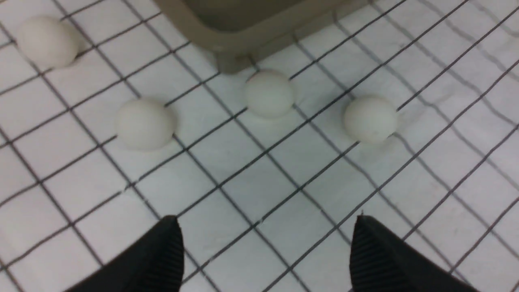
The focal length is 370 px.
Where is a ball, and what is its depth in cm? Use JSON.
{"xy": [370, 114], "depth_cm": 28.8}
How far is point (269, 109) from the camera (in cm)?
28.8
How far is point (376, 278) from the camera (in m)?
0.099
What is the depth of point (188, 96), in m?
0.307
